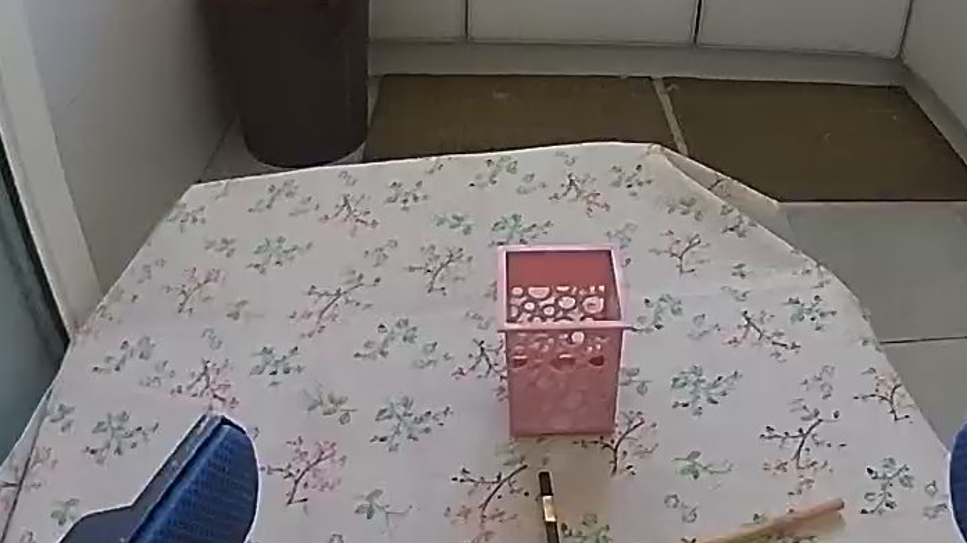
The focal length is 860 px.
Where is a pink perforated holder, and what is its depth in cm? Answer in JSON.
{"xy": [566, 324], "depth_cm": 48.8}
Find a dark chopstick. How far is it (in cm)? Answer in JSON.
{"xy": [542, 468], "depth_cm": 51.9}
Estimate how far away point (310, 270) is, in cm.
66.3
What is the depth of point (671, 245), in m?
0.729
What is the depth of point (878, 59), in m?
1.593
